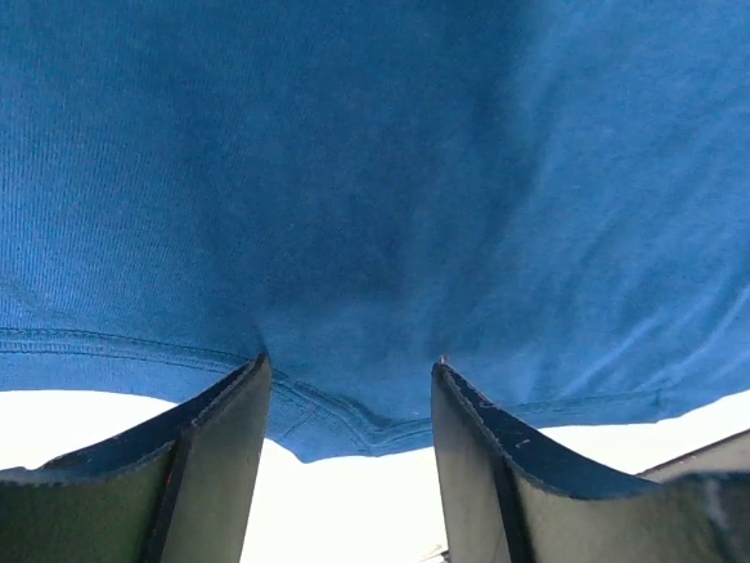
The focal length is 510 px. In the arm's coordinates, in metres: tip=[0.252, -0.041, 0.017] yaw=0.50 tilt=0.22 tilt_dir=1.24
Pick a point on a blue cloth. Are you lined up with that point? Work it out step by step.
Blue cloth: at (359, 190)
Going straight down, the gripper lands at: (345, 345)
Offset right in the image ≈ 0.005 m
Offset up in the image ≈ 0.054 m
Image right, in the arm's axes = (cos(yaw), sin(yaw)) = (cos(0.50), sin(0.50)) = (0.878, 0.479)
Image up, in the arm's axes = (-sin(yaw), cos(yaw)) = (-0.479, 0.878)
Move = offset right * image right + offset up * image up = 0.005 * (0.878, 0.479) + 0.054 * (-0.479, 0.878) = (-0.021, 0.050) m
Target = tip + move = (0.252, -0.041) + (-0.021, 0.050) = (0.231, 0.009) m
Distance to move = sqrt((-0.021)^2 + 0.050^2) = 0.054 m
Lined up (within 0.02 m)? 0.054 >= 0.02, so no
